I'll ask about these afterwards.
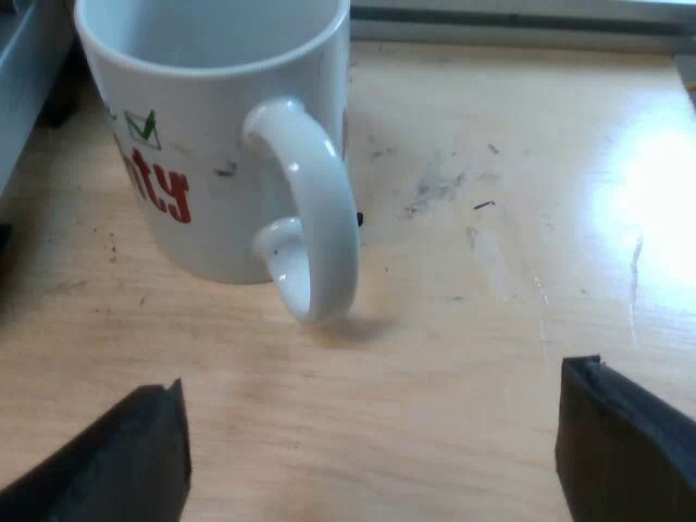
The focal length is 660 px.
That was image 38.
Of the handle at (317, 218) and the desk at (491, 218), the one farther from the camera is the desk.
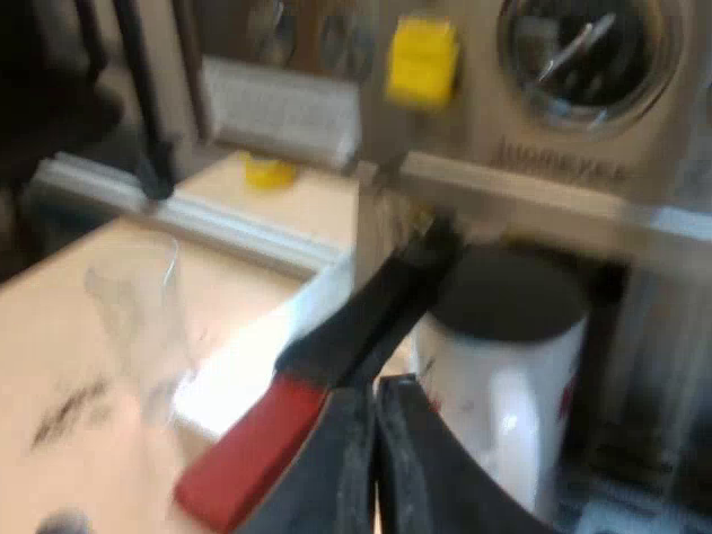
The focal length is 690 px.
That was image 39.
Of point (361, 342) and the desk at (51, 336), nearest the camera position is point (361, 342).
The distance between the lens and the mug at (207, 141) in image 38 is 0.197m.
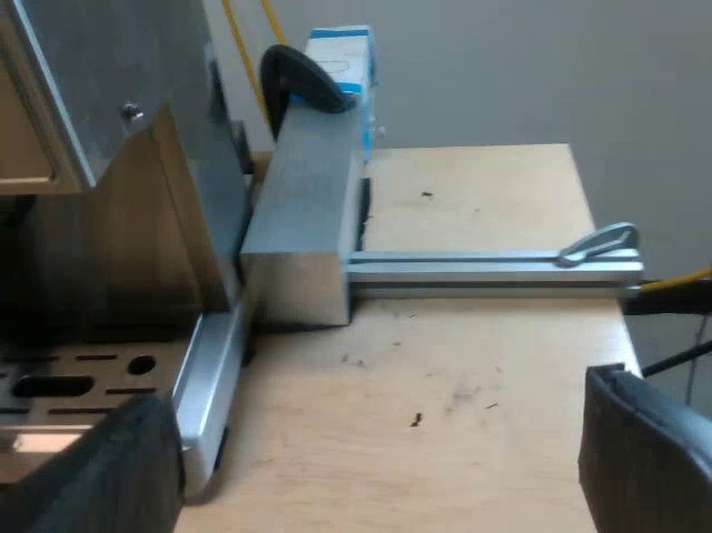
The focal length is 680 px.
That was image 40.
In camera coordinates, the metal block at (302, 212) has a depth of 0.577m.
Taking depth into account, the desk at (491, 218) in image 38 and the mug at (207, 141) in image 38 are 0.131m apart.
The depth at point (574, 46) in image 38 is 0.357m.
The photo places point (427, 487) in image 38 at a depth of 0.206m.
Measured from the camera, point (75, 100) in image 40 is 0.317m away.
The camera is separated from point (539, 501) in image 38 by 0.205m.
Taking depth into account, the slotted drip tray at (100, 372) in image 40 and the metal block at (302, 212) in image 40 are 0.206m apart.
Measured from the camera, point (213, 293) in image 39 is 0.620m away.
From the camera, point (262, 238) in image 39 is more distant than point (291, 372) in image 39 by 0.453m.
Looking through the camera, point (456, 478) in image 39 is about 0.087m away.
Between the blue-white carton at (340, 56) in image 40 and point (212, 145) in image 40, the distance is 0.398m.
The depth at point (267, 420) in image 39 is 0.217m.
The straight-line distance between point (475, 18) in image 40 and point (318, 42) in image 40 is 0.484m.
